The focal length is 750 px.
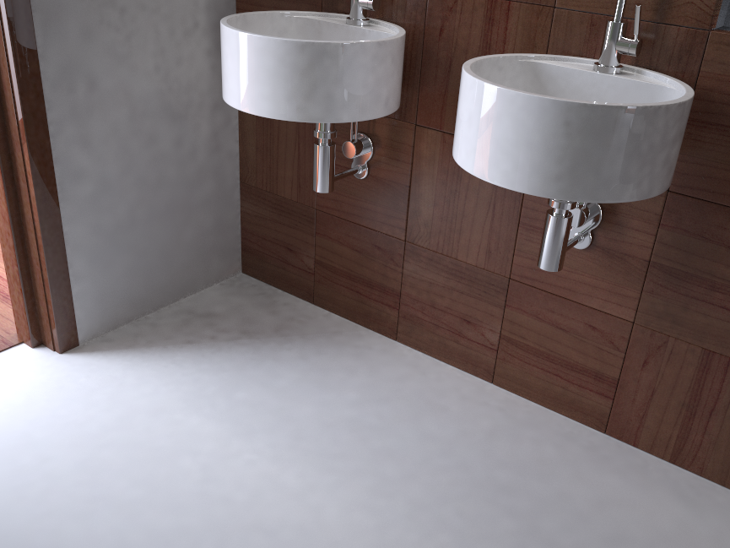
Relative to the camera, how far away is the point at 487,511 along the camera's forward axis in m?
1.57

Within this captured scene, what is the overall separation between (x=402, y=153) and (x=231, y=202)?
2.19ft

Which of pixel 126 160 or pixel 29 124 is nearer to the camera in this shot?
pixel 29 124

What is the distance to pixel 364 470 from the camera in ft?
5.46

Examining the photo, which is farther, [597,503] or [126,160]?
[126,160]

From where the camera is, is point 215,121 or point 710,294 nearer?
point 710,294

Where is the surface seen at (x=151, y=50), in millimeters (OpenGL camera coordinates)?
(-545, 571, -1935)

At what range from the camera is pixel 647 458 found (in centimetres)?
175

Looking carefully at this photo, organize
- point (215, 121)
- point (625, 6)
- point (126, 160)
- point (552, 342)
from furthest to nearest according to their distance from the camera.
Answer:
point (215, 121), point (126, 160), point (552, 342), point (625, 6)

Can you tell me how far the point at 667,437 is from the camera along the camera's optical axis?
5.65 feet

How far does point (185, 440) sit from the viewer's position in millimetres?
1722

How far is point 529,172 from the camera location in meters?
1.26

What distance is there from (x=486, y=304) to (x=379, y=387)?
35 centimetres

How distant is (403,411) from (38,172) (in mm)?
1049

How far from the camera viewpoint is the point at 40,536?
1448 millimetres

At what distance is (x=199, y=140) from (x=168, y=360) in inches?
24.9

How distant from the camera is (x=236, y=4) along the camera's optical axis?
211 centimetres

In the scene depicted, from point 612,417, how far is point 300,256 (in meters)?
1.02

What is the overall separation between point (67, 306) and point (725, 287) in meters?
1.59

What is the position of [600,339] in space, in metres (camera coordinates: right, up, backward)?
(0.55, -0.15, -1.75)

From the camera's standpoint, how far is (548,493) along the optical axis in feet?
5.34

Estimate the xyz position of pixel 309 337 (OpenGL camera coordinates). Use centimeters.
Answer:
(-16, -18, -215)

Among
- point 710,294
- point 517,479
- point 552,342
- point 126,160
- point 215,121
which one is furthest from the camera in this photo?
point 215,121
